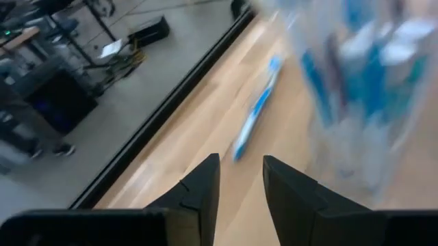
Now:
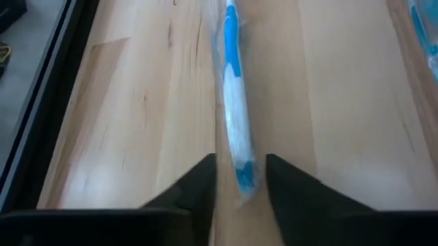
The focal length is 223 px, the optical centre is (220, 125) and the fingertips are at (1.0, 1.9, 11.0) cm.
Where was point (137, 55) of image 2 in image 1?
[219, 94]
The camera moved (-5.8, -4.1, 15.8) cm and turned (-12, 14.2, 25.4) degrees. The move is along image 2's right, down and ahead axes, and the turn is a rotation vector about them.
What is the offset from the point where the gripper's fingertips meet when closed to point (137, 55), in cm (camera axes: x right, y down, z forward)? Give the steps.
Same point in image 1: (219, 94)
Lens distortion: small
Corrected for the turn = (219, 94) rotated by (12, -14.2, -25.4) degrees = (137, 60)
Parallax in y = 60 - 55 = 5 px, too small to triangulate
Depth by eye ≈ 17.2 cm
Right of the camera = (x - centre x) · depth / focal length = (137 - 220) · 17.2 / 223 = -6.4 cm
Down from the camera = (y - centre y) · depth / focal length = (55 - 125) · 17.2 / 223 = -5.4 cm
From the fingertips = (right, down, depth) - fingertips = (-6.4, -5.4, 17.2) - (1.0, 1.9, 11.0) = (-7.4, -7.3, 6.2) cm
Would closing now pinch that exact spot? no
